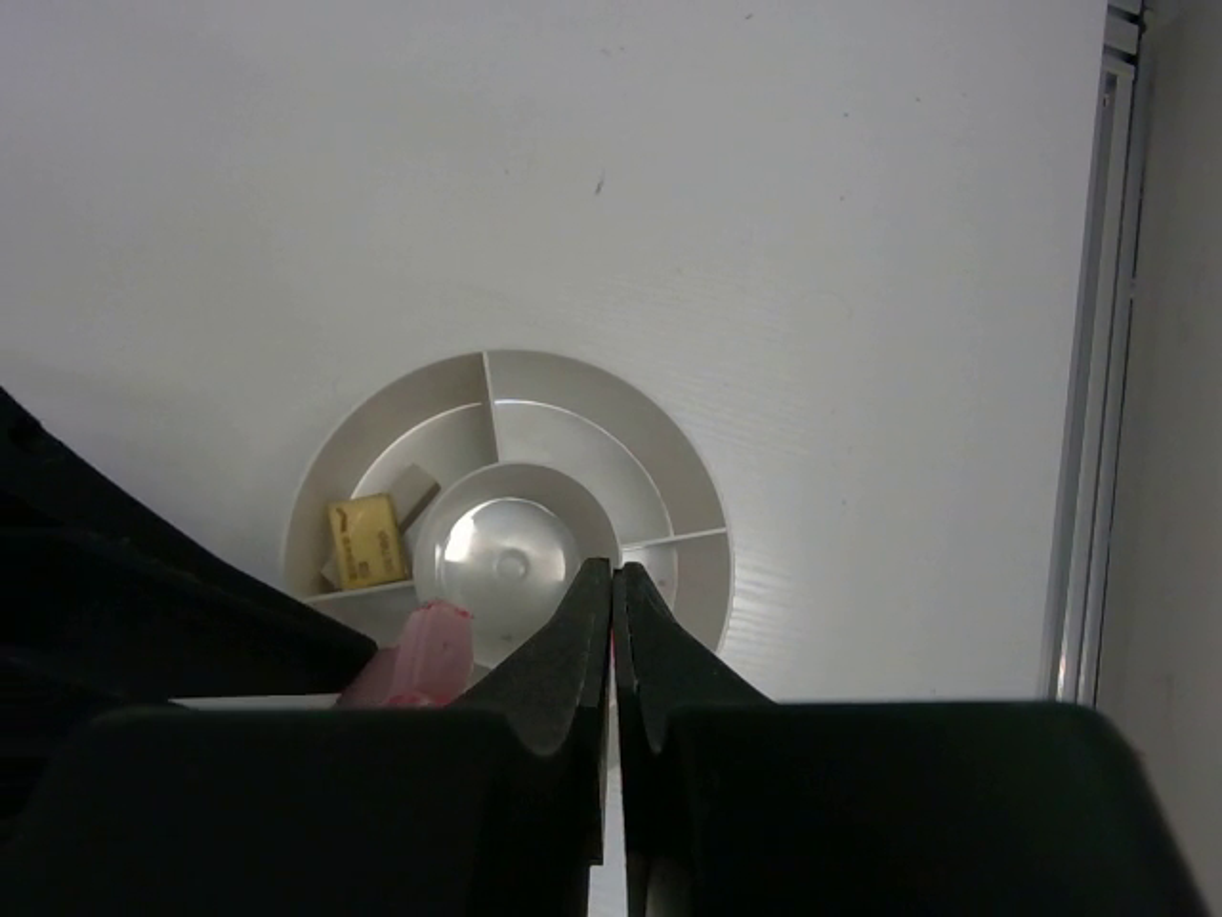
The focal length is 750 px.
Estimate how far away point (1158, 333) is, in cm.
43.8
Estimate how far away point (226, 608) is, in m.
0.146
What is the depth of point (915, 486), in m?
0.378
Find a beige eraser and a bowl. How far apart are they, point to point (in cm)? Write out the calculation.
Beige eraser: at (361, 541), depth ≈ 26.1 cm
Bowl: at (573, 398), depth ≈ 26.6 cm
Difference across the image ≈ 8.9 cm
Depth difference = 26.6 - 26.1 = 0.5 cm
Distance = √(difference across the image² + depth difference²) = √(8.9² + 0.5²) = 8.9 cm
